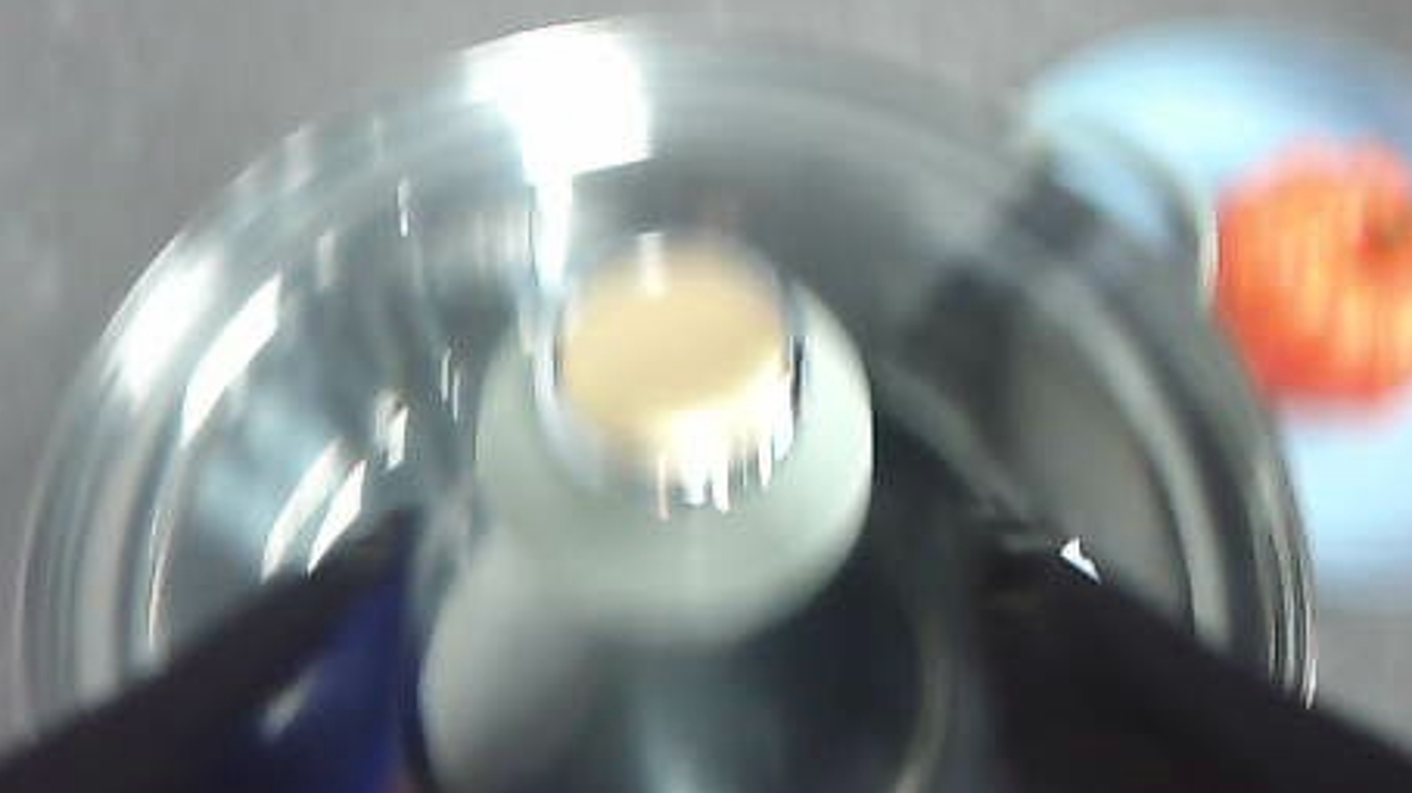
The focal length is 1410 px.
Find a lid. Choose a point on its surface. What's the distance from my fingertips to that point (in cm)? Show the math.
Where the fingertips would meet: pixel (694, 548), depth: about 13.3 cm
Lid: pixel (695, 337), depth: about 22.7 cm
Forward = object depth - fingertip depth = 22.7 - 13.3 = 9.4 cm
Right of the fingertips: about 0.0 cm
Down from the fingertips: about -1.5 cm
Straight-line distance = sqrt(forward^2 + right^2 + down^2) = sqrt(9.4^2 + 0.0^2 + (-1.5)^2) = 9.5 cm
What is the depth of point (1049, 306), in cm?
31.2
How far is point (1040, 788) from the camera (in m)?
0.11
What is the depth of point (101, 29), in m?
0.53
